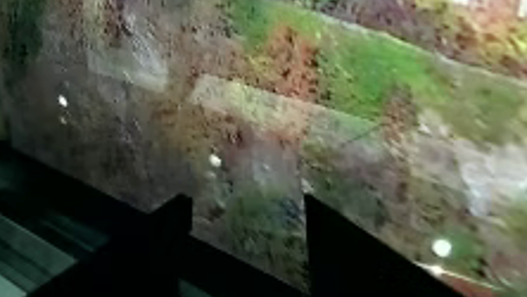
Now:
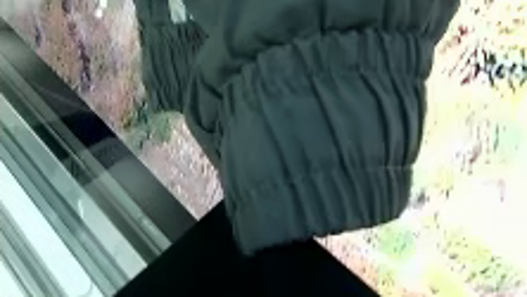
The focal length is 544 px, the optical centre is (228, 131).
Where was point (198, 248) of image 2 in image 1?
on the gripper
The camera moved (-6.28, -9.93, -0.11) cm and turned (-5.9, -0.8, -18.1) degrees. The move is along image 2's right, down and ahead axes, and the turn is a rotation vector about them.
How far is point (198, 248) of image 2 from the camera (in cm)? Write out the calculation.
Match in image 1: it moves with the camera, so can't triangulate
Estimated depth ≈ 12.4 cm
